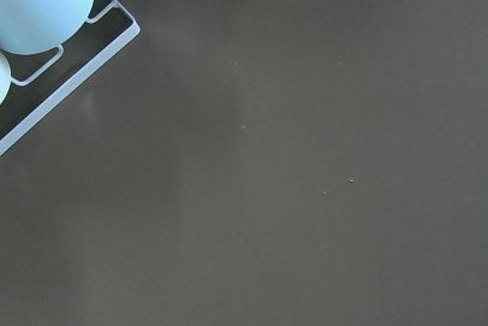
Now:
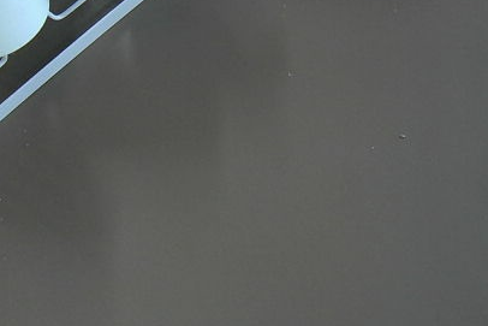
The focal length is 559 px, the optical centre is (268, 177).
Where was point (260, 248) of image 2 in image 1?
[221, 293]
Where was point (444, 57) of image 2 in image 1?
[387, 104]
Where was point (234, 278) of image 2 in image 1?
[198, 324]
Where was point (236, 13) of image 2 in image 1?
[192, 72]
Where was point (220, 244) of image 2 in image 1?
[183, 292]
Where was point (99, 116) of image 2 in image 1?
[65, 173]
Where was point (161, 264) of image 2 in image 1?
[127, 313]
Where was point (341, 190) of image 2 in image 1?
[296, 234]
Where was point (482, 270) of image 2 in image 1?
[431, 304]
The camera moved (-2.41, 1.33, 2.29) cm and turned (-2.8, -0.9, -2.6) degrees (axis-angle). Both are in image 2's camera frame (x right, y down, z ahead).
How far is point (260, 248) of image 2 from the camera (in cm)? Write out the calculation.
Same point in image 1: (221, 293)
Lens distortion: small
Corrected for the turn = (221, 293) rotated by (2.8, 0.9, 2.6) degrees = (226, 263)
Disparity in x = 226 - 260 = -34 px
Pixels from centre = 226 - 268 = -42 px
Depth = (focal length * move right - pixels from centre * move ahead) / disparity = (559 * (-2.41) - (-42) * 2.29) / (-34) = (-1347.19 - (-96.18)) / (-34) = -1251.01 / (-34) = 36.8 cm
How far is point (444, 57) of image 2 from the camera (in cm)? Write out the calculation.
Same point in image 1: (387, 104)
Lens distortion: small
Corrected for the turn = (387, 104) rotated by (2.8, 0.9, 2.6) degrees = (401, 81)
Disparity in x = 401 - 444 = -43 px
Pixels from centre = 401 - 268 = 133 px
Depth = (focal length * move right - pixels from centre * move ahead) / disparity = (559 * (-2.41) - 133 * 2.29) / (-43) = (-1347.19 - 304.57) / (-43) = -1651.76 / (-43) = 38.4 cm
